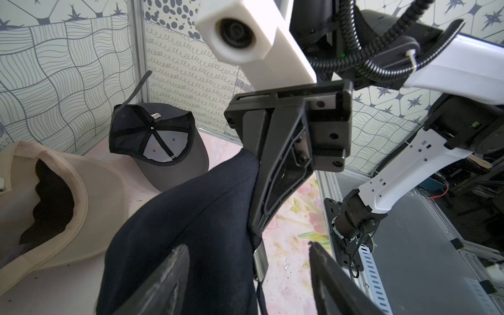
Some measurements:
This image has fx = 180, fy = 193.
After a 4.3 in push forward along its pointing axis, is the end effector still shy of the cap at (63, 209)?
Yes.
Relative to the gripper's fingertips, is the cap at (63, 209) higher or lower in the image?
Higher.
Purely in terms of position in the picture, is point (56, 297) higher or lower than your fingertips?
Lower.
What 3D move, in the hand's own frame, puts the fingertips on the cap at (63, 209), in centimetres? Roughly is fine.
Left 35 cm; down 15 cm; forward 19 cm.
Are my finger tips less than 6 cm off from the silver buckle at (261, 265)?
Yes.
